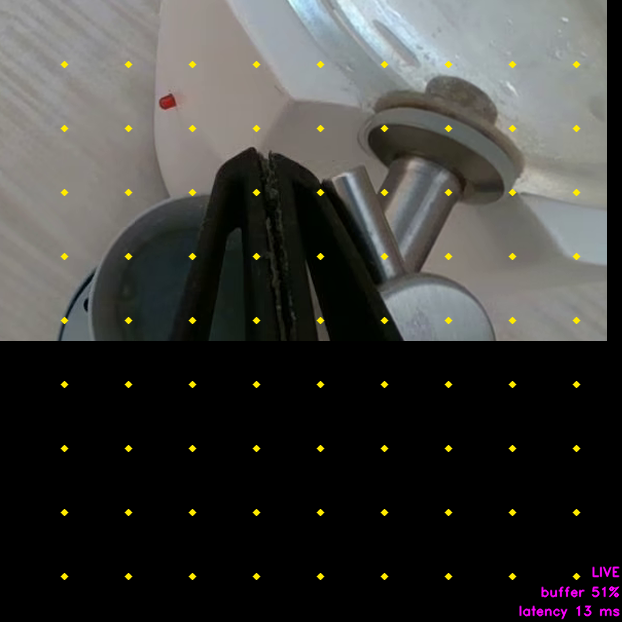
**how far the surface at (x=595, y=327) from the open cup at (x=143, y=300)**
11.7 in.

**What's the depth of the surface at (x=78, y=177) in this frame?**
13.9 in.

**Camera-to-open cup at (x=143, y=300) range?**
8.0 in.

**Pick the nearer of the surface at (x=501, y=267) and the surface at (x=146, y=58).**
The surface at (x=501, y=267).

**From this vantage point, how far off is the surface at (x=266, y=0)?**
5.6 in.

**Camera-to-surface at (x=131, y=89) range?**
14.6 in.

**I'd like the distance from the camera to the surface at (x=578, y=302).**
15.8 in.

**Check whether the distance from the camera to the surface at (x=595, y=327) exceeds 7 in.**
Yes.

